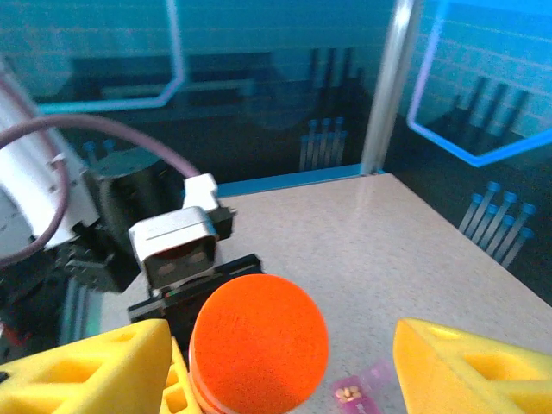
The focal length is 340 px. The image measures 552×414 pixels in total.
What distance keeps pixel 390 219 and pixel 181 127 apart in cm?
49.6

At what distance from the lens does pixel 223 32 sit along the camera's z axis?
64.8cm

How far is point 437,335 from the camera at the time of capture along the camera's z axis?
7.8 centimetres

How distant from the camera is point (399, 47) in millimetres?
770

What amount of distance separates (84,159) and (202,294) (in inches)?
23.87

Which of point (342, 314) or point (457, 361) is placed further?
point (342, 314)

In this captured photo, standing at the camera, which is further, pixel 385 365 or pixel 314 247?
pixel 314 247

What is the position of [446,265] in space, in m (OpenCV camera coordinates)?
(0.318, 0.103, 0.632)

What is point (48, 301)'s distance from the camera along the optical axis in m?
0.473

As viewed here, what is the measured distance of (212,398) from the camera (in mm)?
111

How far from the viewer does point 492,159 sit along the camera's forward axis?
632 millimetres

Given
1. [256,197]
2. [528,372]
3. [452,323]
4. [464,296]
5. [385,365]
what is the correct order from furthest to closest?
[256,197], [464,296], [452,323], [385,365], [528,372]

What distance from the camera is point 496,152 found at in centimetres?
62.1

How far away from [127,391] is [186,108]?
70.4 centimetres

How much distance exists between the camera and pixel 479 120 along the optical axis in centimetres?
64.3

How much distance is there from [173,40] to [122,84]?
0.415 feet

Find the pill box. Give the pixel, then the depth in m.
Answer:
(358, 390), 0.424 m

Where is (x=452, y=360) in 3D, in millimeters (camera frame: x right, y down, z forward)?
(35, 30, 66)
